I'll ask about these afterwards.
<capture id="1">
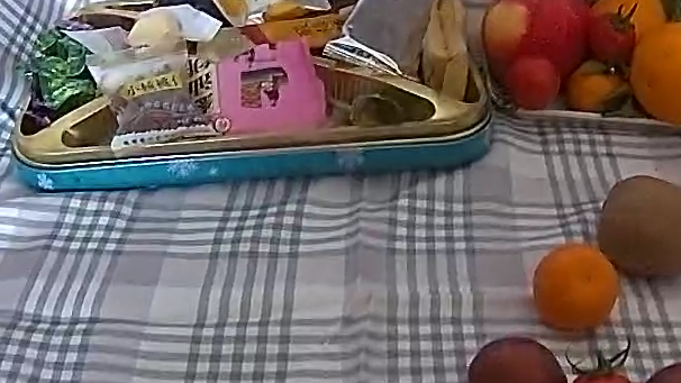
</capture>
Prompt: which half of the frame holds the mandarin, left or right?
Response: right

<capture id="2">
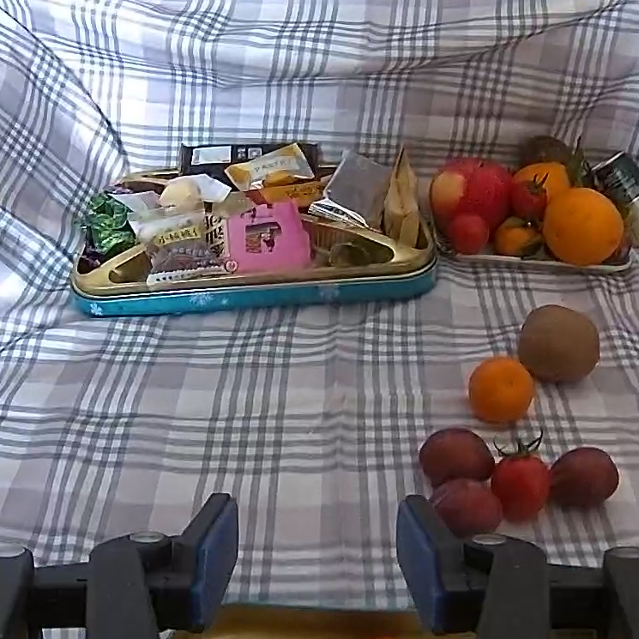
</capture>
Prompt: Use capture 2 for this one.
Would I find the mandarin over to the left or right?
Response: right

